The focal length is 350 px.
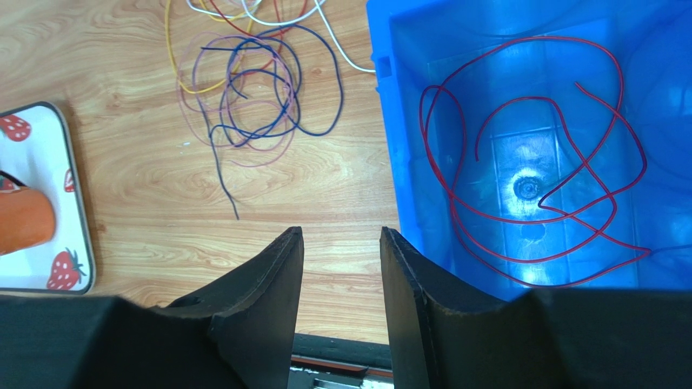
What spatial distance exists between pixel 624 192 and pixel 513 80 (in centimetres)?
11.0

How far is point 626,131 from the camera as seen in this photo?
23.5cm

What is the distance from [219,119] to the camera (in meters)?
0.370

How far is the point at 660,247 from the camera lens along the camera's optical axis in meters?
0.211

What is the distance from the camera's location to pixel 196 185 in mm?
394

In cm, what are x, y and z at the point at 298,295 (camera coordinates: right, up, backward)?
(-1.6, -3.8, -12.8)

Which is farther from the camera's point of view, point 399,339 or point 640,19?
point 640,19

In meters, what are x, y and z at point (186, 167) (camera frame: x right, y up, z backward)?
(-0.176, 0.030, -0.396)

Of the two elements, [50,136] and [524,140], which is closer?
[524,140]

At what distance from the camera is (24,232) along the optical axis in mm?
464

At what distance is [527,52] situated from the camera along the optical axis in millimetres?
252

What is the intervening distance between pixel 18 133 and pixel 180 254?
0.335 m

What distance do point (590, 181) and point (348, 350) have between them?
27.0 centimetres

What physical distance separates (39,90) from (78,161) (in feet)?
0.394

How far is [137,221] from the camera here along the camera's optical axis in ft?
1.444

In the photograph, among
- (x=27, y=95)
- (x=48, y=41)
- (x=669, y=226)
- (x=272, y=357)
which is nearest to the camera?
(x=272, y=357)

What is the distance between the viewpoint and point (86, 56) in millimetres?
436

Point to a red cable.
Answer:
[520, 101]
